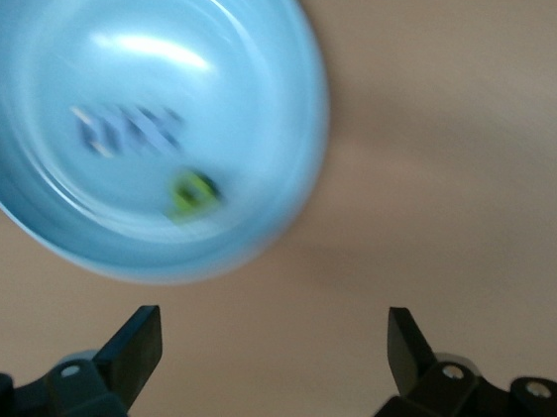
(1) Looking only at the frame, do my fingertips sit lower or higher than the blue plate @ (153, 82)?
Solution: In the frame, the fingertips appear lower than the blue plate @ (153, 82).
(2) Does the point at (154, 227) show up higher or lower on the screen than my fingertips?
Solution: In the picture, the point at (154, 227) appears higher than the fingertips.
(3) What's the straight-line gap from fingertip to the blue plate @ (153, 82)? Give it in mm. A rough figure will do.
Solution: The blue plate sits 146 millimetres from the gripper's fingertips.
